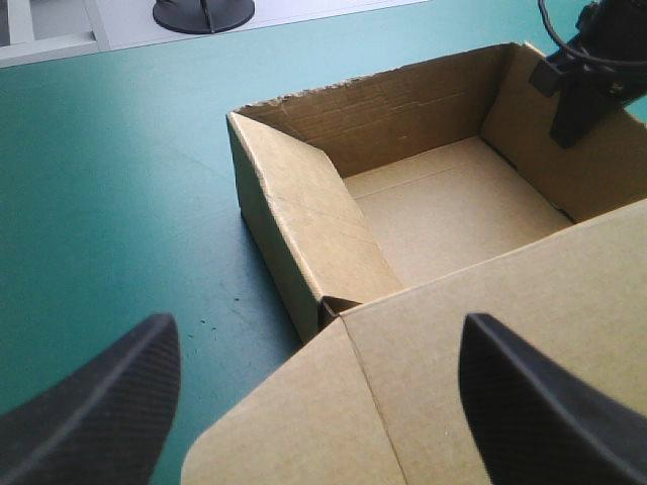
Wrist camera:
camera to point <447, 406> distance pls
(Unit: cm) 20.5
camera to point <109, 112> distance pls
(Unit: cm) 54.3
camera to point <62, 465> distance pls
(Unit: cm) 6.9
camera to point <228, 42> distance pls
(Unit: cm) 65.2
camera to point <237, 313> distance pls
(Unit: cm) 37.4
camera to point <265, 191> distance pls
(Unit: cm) 31.7
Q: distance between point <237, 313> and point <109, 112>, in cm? 30.0
